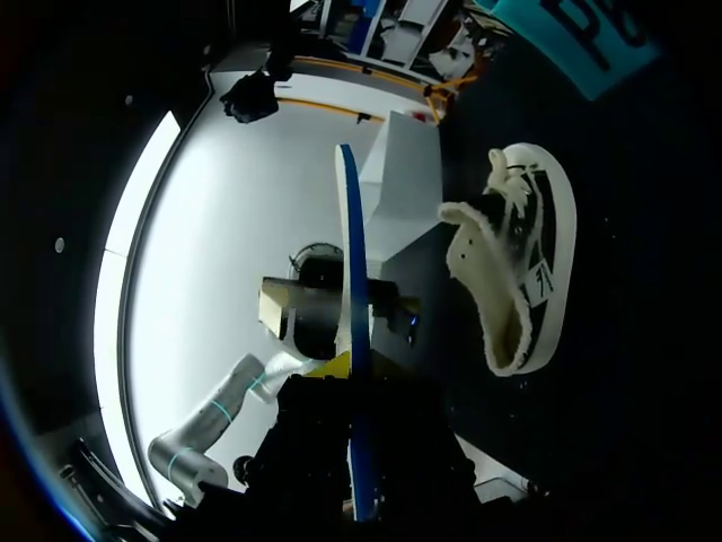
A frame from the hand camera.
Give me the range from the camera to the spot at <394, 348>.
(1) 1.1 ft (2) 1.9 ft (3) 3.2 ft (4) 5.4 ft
2

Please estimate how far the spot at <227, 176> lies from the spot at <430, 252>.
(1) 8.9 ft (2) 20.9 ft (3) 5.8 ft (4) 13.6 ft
3

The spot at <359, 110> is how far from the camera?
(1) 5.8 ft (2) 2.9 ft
1

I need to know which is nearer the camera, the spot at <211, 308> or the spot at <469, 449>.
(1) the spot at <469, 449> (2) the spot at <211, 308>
1

